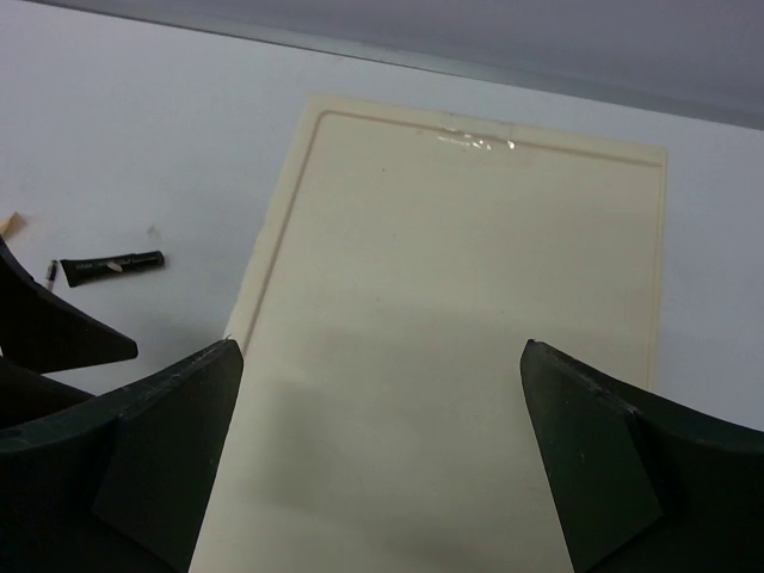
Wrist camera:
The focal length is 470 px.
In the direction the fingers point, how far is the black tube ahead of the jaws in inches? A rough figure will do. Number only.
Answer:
9
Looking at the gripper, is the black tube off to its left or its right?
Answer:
left
